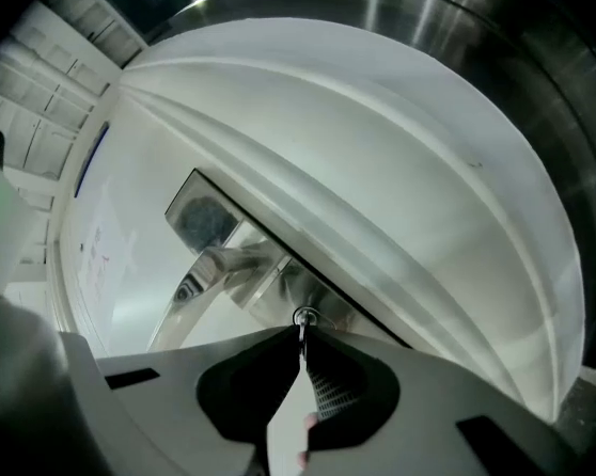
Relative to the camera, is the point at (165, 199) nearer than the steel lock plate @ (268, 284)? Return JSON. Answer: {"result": false}
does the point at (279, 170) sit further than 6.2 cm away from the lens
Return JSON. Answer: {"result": true}
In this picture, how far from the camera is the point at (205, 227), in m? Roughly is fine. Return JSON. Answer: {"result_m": 0.15}
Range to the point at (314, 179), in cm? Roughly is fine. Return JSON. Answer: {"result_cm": 10}
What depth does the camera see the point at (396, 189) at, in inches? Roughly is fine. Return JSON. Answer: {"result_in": 3}
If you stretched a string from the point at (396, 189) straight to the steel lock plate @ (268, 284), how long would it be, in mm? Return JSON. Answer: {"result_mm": 115}
